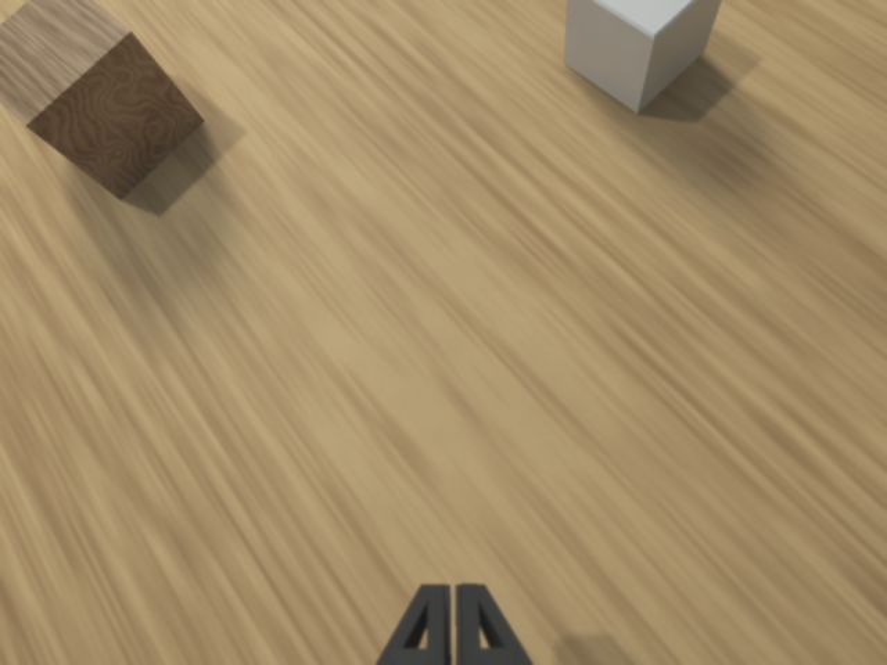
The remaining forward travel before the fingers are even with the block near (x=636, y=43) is 0.121 metres.
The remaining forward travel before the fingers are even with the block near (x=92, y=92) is 0.128 metres.
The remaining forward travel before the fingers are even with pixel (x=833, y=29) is 0.147 metres.
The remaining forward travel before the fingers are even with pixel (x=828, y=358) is 0.064 metres.
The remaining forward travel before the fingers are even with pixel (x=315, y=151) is 0.143 metres.
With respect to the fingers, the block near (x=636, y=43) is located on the right.
